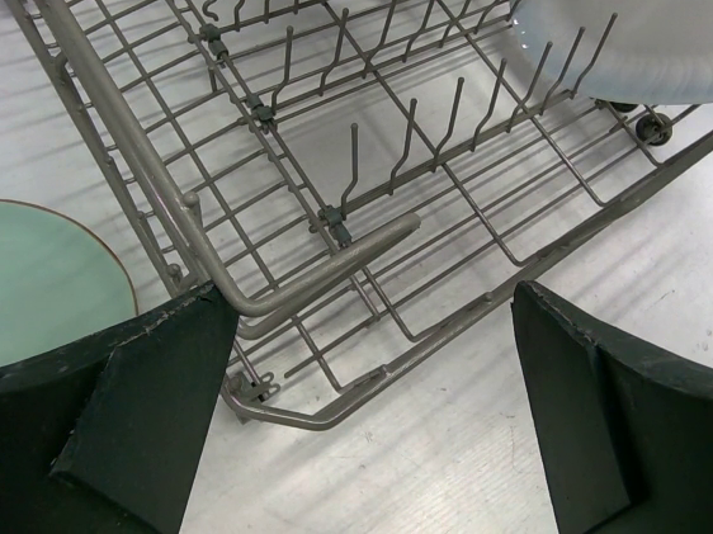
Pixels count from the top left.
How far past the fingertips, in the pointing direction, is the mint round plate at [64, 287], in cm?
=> The mint round plate at [64, 287]: 10.4 centimetres.
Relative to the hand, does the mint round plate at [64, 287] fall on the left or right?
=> My answer: left.
